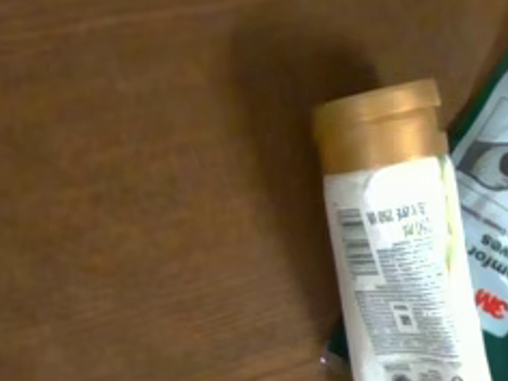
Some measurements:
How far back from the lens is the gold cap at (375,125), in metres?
about 0.240 metres
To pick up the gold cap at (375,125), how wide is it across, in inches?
about 1.0 inches
